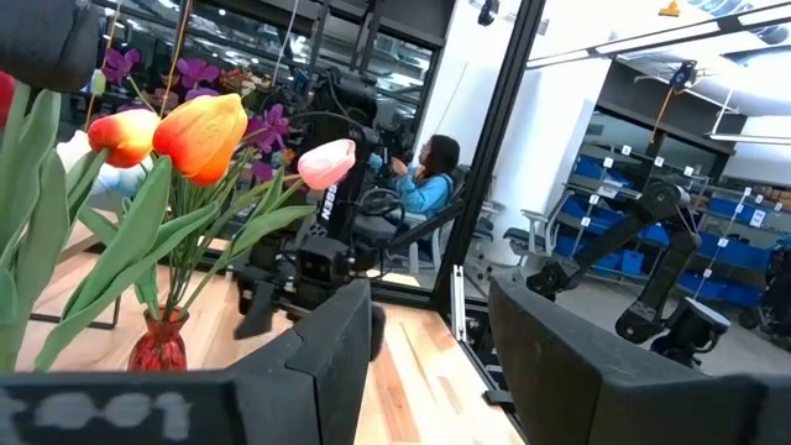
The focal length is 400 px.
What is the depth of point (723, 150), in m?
4.77
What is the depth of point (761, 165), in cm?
465.4
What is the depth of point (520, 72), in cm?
75.1
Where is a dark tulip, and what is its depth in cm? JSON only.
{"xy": [47, 26], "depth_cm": 15.8}
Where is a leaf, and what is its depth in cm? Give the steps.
Position in the image: (45, 239)
Edge pixels: (28, 300), (63, 169)
Span in the image = √((63 − 28)² + (300 − 169)²) = 136 px
Actual span ≈ 6.8 cm
Depth = focal length × actual span / span in the image = 400 × 6.8 / 136 = 20.0 cm
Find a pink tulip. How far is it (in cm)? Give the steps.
Position in the image: (325, 165)
Edge pixels: (301, 177), (353, 151)
Span in the image = √((353 − 301)² + (177 − 151)²) = 58 px
Actual span ≈ 4.7 cm
Depth = focal length × actual span / span in the image = 400 × 4.7 / 58 = 32.4 cm
